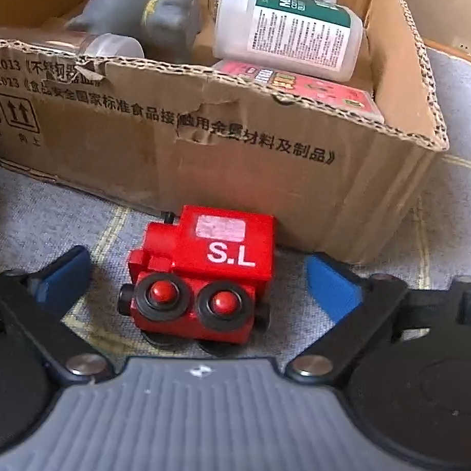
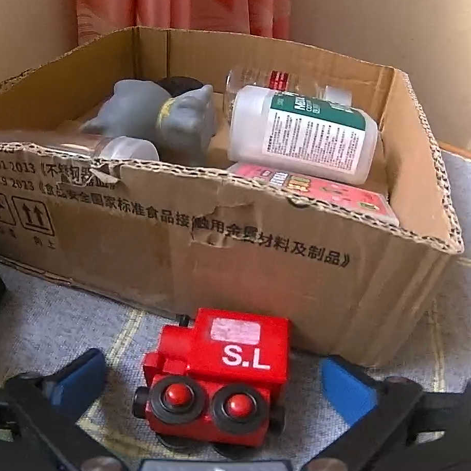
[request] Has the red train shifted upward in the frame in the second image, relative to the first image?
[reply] No.
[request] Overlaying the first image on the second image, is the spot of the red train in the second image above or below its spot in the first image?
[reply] Below.
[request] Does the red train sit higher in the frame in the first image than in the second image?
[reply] Yes.
